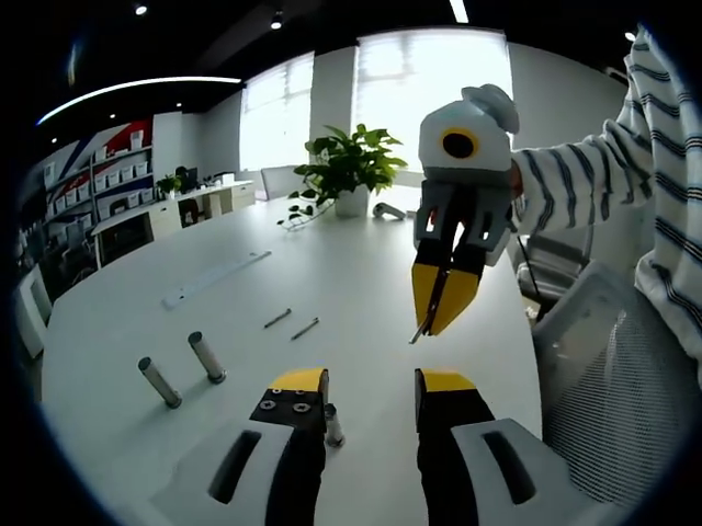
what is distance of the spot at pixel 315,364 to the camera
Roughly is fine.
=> 10 in
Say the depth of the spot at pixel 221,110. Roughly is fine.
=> 128 in
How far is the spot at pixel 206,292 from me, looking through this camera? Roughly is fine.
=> 14 in
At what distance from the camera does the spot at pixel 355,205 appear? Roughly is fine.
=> 33 in
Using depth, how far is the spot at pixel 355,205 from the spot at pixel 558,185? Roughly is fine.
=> 28 in
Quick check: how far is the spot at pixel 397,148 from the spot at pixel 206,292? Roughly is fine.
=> 97 in
